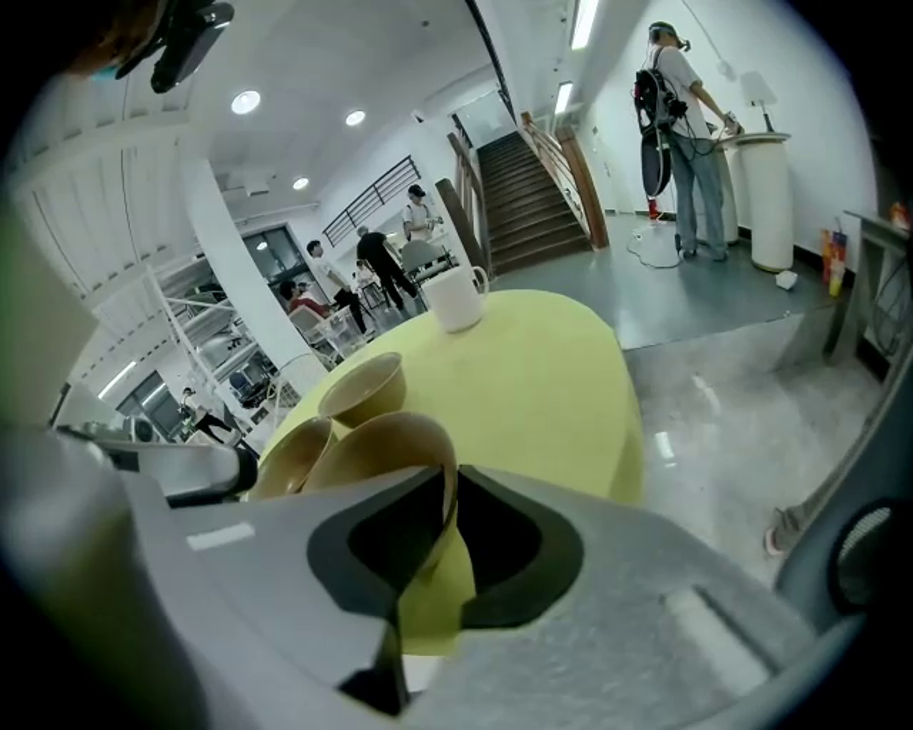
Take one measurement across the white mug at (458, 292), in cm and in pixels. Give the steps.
True span ≈ 9.2 cm
Edges: (449, 271), (472, 325)
Apparent span = sqrt((472 - 449)^2 + (325 - 271)^2) = 59 px
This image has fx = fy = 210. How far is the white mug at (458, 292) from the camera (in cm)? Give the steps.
Distance = focal length * true span / apparent span = 210 * 9.2 / 59 = 32.7 cm
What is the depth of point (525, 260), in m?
2.26
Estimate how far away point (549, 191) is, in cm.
238.4
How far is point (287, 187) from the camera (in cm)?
390.6
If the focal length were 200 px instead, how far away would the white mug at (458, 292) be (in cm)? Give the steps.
Distance = focal length * true span / apparent span = 200 * 9.2 / 59 = 31.2 cm
